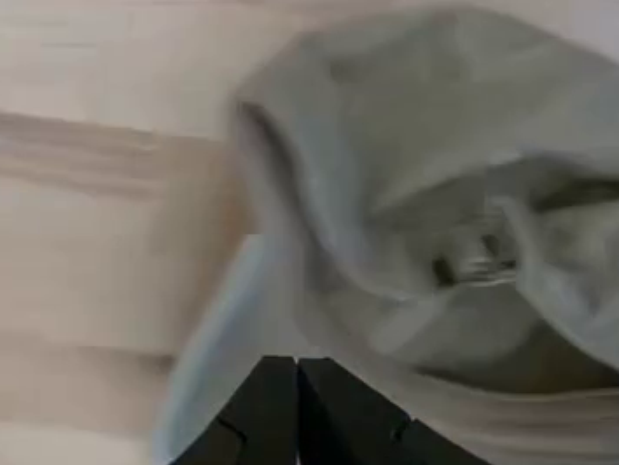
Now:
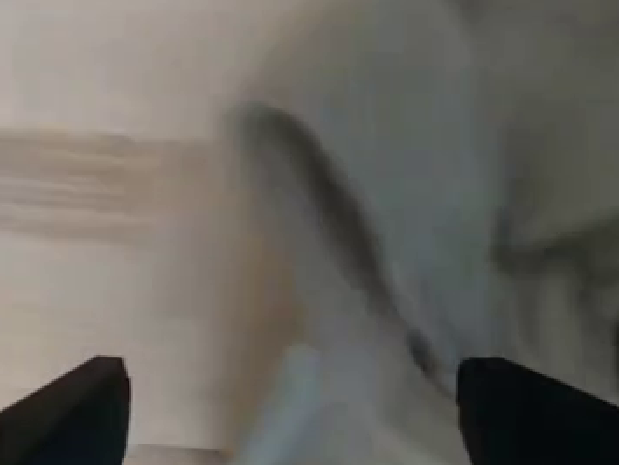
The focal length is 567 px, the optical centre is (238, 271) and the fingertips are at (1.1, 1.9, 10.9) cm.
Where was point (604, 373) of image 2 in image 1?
[417, 288]
